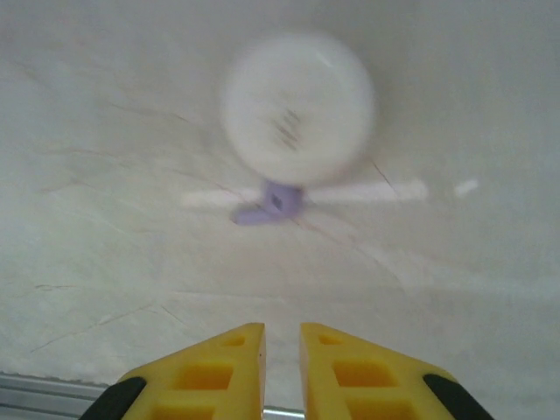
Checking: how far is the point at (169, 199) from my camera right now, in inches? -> 6.1 in
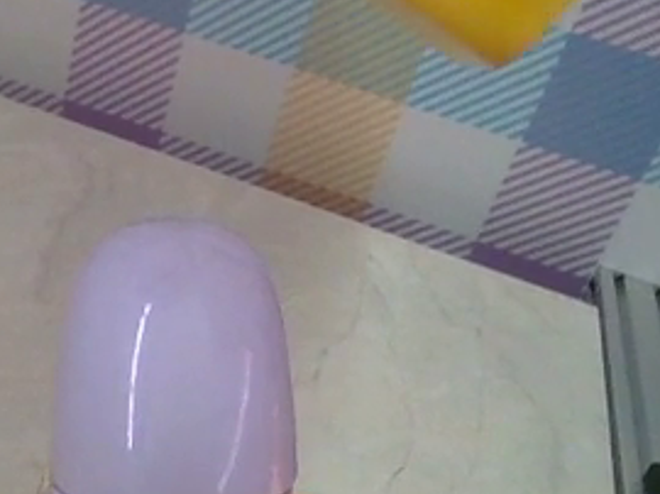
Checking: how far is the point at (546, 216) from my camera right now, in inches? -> 29.9 in
